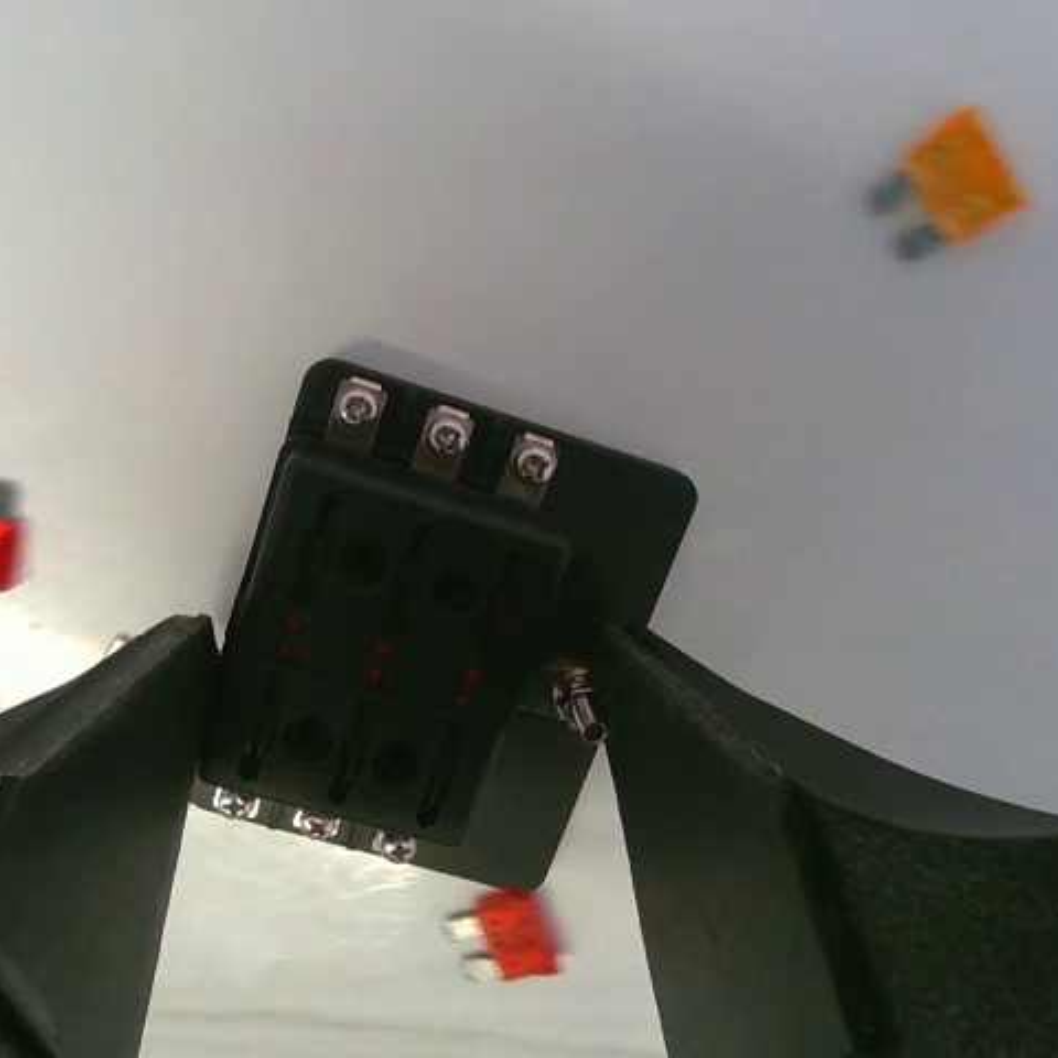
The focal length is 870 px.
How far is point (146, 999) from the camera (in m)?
0.110
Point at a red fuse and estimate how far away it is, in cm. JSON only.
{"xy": [508, 920], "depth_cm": 17.1}
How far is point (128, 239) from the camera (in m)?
0.146
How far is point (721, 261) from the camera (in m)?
0.146
